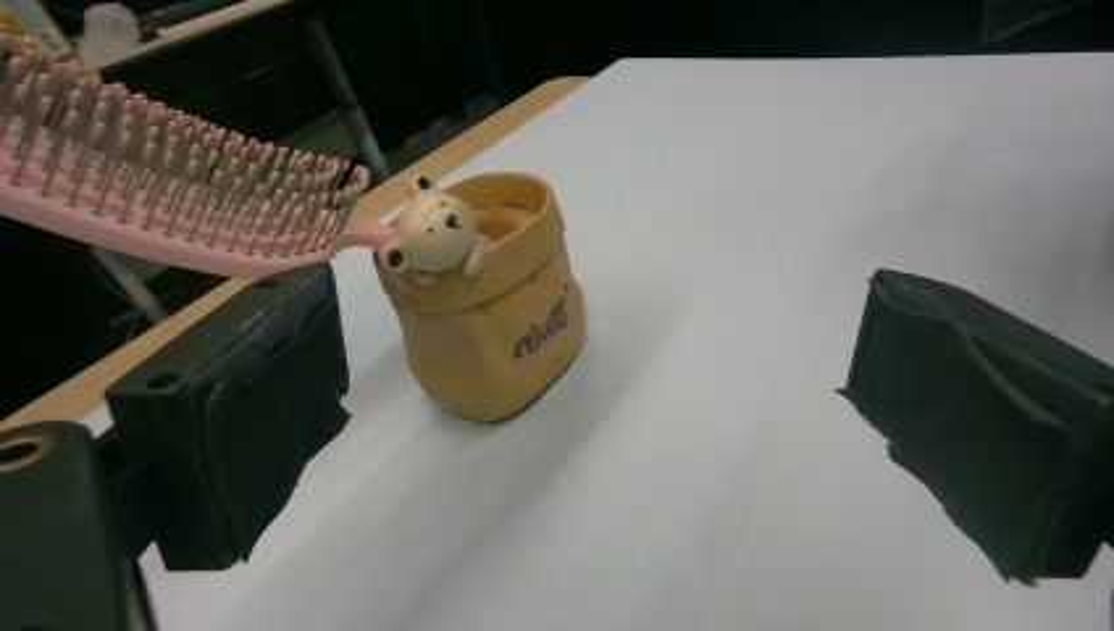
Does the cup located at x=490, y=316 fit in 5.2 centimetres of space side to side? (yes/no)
no
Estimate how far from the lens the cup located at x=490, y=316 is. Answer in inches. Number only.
8.4
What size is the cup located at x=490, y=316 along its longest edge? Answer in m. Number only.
0.105
